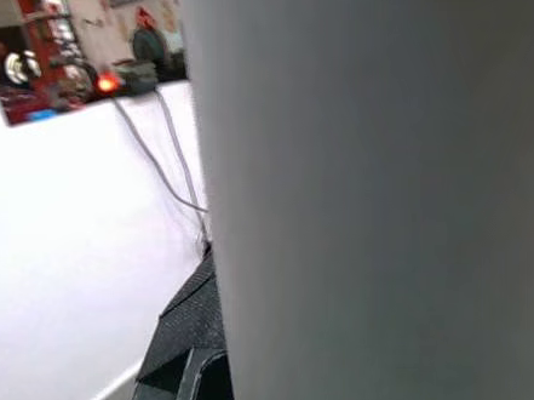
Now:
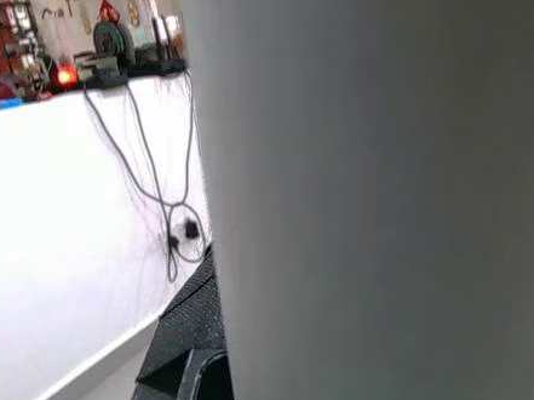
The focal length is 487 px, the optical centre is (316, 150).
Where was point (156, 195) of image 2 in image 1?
[191, 201]
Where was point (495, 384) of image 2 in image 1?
out of view
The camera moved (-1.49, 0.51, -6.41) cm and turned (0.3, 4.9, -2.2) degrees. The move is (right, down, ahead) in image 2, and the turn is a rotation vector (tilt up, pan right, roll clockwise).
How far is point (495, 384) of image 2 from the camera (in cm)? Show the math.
Match in image 1: out of view, so can't triangulate
Estimated depth ~ 5.3 cm
